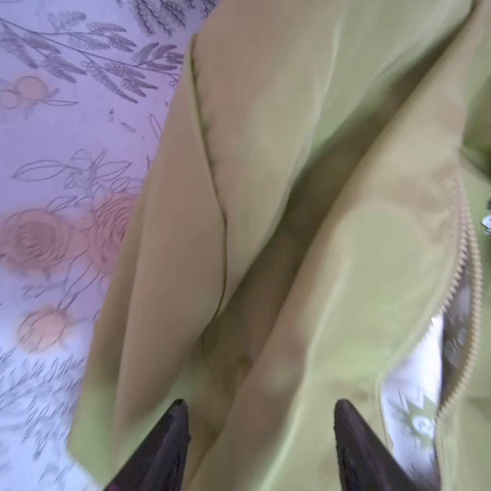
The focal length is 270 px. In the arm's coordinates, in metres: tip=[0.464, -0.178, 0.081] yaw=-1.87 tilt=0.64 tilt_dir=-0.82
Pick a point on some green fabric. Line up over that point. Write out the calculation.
Green fabric: pixel (344, 108)
Going straight down, the gripper lands at: (219, 361)
Gap right in the picture: about 0.038 m
Gap up in the picture: about 0.111 m
Picture right, in the arm's axes = (cos(yaw), sin(yaw)) = (cos(-1.87), sin(-1.87)) = (-0.295, -0.956)
Picture up, in the arm's axes = (-sin(yaw), cos(yaw)) = (0.956, -0.295)
Move = gap right * picture right + gap up * picture up = 0.038 * (-0.295, -0.956) + 0.111 * (0.956, -0.295) = (0.095, -0.069) m
Target = tip + move = (0.464, -0.178) + (0.095, -0.069) = (0.559, -0.247) m
Length of the move = sqrt(0.095^2 + (-0.069)^2) = 0.117 m
Lined up before moving (within 0.02 m)? 0.117 >= 0.02, so no
